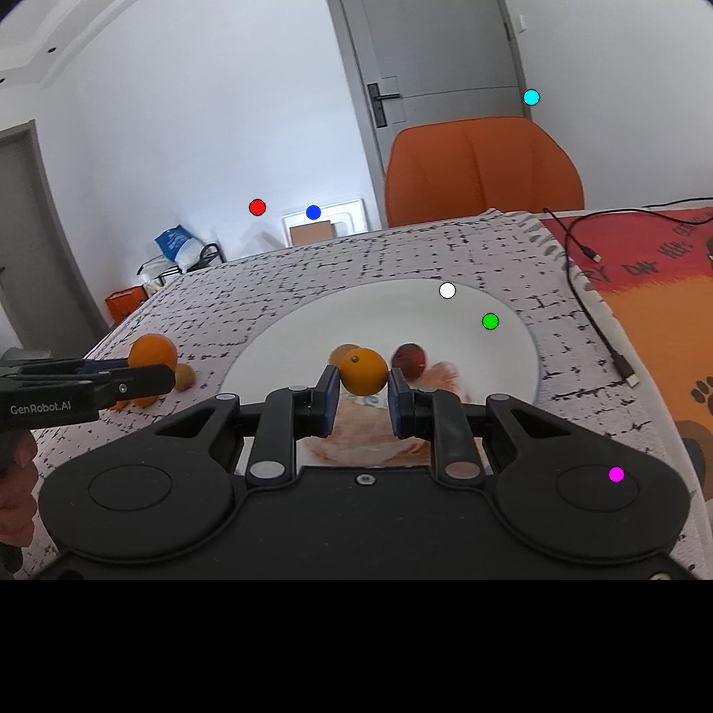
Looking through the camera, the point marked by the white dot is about 0.26 m away.
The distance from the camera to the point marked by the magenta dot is 0.04 m.
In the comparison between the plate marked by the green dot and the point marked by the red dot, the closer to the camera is the plate marked by the green dot.
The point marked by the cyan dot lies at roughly 1.27 m from the camera.
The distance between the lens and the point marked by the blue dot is 1.76 m.
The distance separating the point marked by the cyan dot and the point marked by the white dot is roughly 1.59 m.
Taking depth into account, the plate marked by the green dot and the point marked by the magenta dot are 0.18 m apart.
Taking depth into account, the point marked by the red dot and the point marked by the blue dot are 0.34 m apart.
